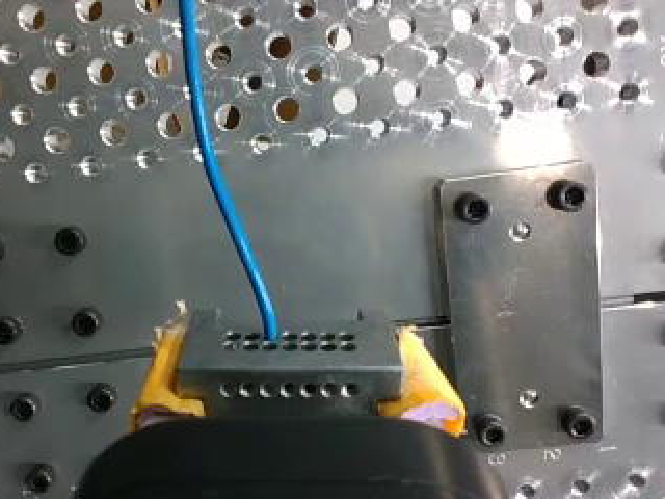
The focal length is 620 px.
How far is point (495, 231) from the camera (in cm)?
21.0
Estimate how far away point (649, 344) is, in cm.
22.0
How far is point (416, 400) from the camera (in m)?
0.113
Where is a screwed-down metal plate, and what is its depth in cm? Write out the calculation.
Pixel: (522, 254)
Endpoints: (516, 170), (534, 446)
Span in the image = sqrt((534 - 516)^2 + (446 - 170)^2) = 277 px
Real span ≈ 9.9 cm
Depth = focal length * real span / span in the image = 620 * 9.9 / 277 = 22.2 cm
